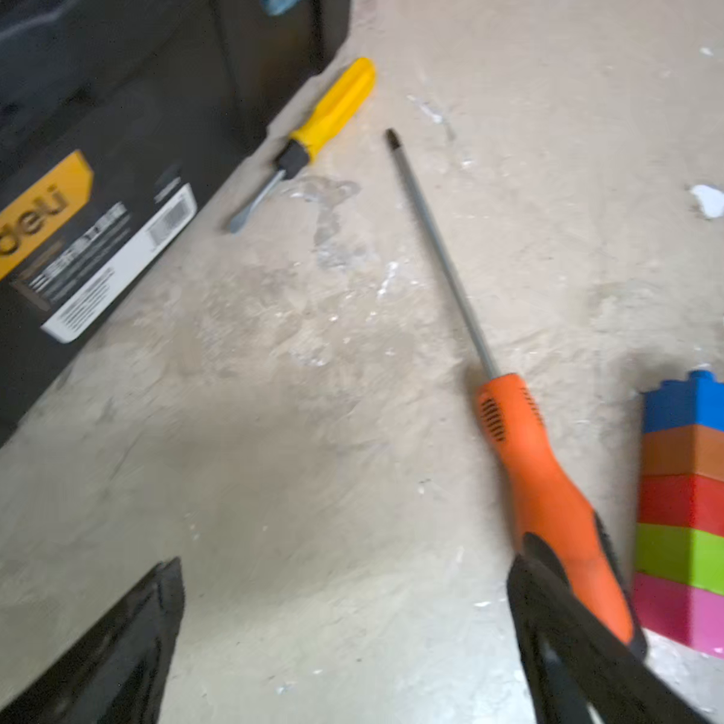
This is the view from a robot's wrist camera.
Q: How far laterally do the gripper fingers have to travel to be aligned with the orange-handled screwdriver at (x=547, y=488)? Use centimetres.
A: Maybe 8 centimetres to the right.
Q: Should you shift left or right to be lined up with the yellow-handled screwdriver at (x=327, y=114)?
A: Going by the photo, left.
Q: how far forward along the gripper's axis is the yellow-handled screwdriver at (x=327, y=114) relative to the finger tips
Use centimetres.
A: The yellow-handled screwdriver at (x=327, y=114): 19 centimetres.
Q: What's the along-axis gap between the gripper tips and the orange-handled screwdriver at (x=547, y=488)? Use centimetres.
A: 6 centimetres.
